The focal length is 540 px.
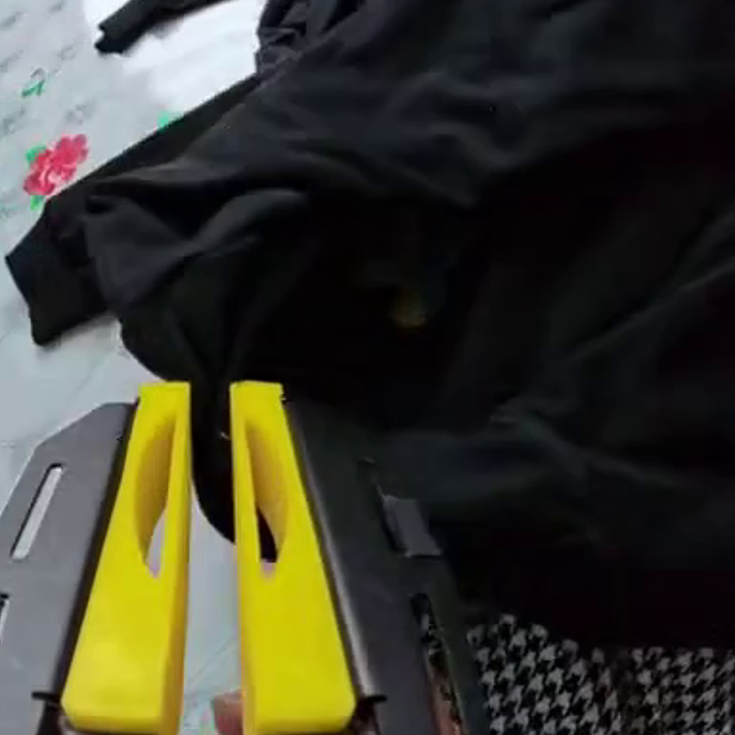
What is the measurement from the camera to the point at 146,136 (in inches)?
16.36

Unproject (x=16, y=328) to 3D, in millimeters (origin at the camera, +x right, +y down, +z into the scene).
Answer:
(-298, -38, 394)

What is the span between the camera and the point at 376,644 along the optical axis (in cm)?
6.9

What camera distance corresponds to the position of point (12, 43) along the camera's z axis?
0.55 metres

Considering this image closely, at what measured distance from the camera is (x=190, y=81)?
44.9cm

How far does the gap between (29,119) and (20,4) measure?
314 mm

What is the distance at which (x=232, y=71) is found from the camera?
0.44 metres

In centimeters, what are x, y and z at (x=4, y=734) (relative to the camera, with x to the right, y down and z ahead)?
(-4.0, 4.4, 4.4)

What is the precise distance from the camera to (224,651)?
0.959 ft

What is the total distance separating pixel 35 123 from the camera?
0.48m

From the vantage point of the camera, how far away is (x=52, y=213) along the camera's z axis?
0.38 m

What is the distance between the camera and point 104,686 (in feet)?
0.18

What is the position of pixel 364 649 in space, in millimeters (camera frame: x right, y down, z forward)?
(2, 38, 68)
